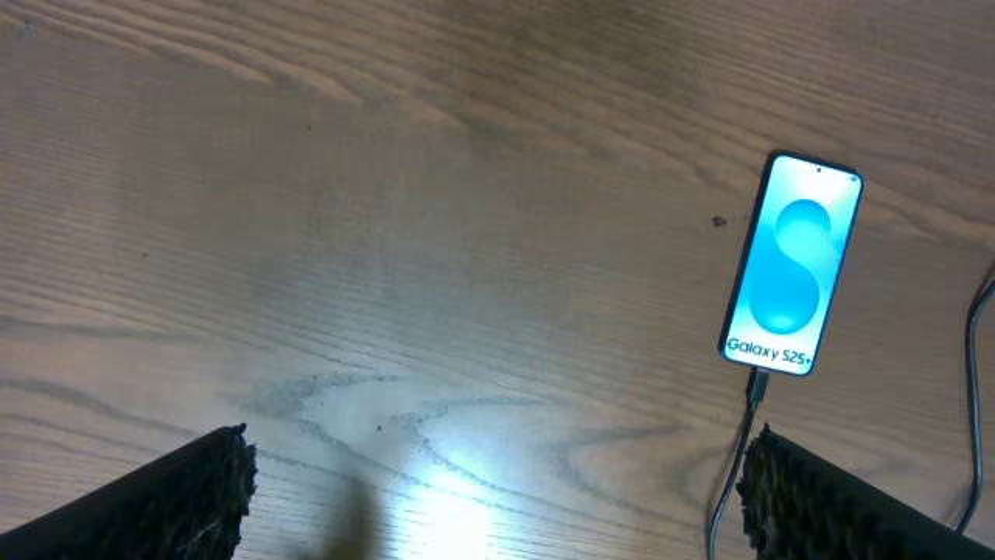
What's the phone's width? roughly 7.5 cm
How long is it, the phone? roughly 16.0 cm
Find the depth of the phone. roughly 37.3 cm
